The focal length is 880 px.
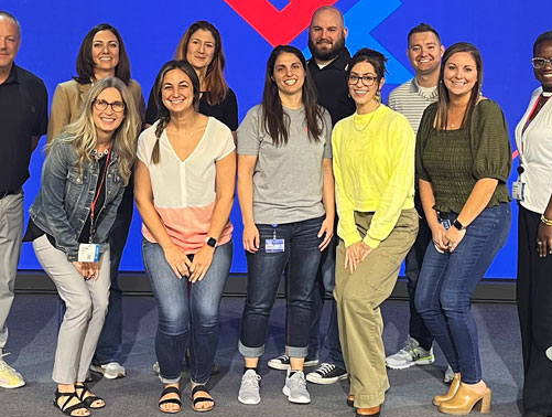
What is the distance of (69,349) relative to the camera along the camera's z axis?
3439 mm

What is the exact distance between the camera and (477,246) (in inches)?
134

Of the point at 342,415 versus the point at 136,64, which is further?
the point at 136,64

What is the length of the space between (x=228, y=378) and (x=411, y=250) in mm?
1009

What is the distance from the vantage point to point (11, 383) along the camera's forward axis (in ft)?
12.2

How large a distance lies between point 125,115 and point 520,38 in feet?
9.61

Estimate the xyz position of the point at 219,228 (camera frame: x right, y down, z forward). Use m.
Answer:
(-0.22, 0.08, 3.50)

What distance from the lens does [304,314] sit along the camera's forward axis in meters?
3.72

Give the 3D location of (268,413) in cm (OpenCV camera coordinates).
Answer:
(-3, 80, 347)

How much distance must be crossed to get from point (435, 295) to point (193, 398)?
105cm

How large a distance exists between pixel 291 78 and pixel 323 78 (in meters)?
0.40

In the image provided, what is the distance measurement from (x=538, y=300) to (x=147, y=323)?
2.30 metres

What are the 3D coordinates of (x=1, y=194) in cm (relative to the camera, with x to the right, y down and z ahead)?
(-115, -6, 368)

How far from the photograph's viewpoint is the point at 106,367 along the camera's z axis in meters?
3.90

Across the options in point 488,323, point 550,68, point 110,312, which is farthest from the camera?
point 488,323

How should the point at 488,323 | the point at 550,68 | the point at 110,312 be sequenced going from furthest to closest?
1. the point at 488,323
2. the point at 110,312
3. the point at 550,68

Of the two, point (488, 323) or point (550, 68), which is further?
point (488, 323)

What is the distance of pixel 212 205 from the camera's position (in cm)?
351

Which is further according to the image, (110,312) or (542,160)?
(110,312)

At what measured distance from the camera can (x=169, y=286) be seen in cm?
345

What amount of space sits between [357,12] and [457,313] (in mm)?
2549

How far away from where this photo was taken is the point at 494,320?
16.8 feet

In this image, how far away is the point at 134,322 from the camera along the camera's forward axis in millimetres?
4897
